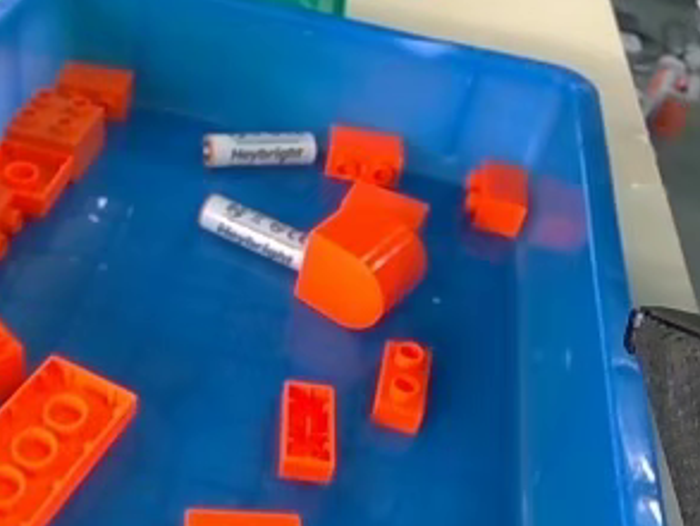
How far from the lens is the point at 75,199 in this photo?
0.340 m

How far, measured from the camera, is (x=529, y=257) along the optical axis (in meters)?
0.354

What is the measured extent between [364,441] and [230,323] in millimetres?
60

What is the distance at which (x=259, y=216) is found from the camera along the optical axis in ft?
1.104

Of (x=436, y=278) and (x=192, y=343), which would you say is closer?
(x=192, y=343)

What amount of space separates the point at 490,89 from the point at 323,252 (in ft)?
0.397

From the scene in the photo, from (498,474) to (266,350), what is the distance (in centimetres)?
8.0

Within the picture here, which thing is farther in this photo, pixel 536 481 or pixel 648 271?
pixel 648 271

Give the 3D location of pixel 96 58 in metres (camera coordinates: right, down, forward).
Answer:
(-0.109, -0.088, 0.392)

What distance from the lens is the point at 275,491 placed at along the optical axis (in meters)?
0.261

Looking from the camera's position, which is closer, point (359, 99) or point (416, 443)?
point (416, 443)

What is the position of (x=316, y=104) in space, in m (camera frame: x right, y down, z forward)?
(-0.015, -0.066, 0.394)

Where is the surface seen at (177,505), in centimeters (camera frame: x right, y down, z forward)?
(-4.7, 6.6, 24.9)

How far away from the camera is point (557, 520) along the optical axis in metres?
0.251

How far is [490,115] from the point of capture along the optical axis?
39.4cm

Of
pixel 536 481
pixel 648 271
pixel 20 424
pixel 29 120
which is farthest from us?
pixel 648 271

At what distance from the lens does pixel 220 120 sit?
400mm

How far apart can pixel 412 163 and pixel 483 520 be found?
0.570ft

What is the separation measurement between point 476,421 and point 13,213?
0.167 m

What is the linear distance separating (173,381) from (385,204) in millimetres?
114

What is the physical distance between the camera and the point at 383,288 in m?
0.307

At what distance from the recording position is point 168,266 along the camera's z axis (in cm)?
32.3

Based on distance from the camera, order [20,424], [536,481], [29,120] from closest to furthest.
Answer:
1. [20,424]
2. [536,481]
3. [29,120]
